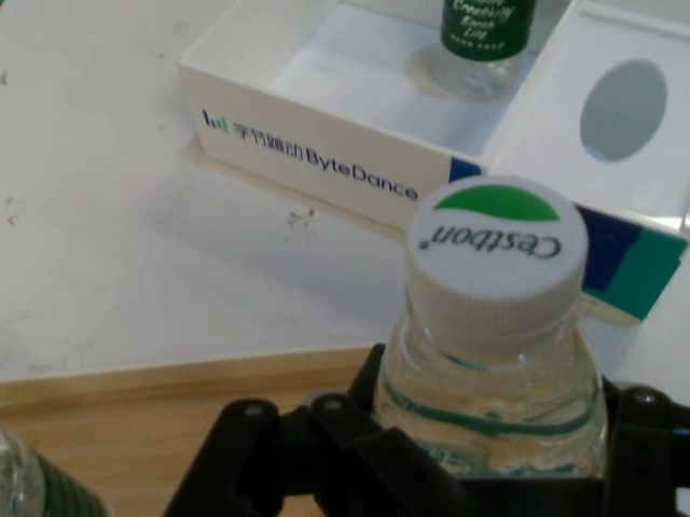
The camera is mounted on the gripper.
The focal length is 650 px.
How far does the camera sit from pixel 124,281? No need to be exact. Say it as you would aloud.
Forty centimetres
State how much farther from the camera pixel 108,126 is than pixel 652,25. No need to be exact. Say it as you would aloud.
Nine centimetres
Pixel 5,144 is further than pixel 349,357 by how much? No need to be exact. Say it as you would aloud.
Twelve centimetres
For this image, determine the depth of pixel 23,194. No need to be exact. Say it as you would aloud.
Forty-four centimetres
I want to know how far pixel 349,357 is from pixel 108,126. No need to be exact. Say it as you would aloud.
Twenty-six centimetres
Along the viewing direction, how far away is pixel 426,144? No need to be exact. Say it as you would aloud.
Thirty-four centimetres
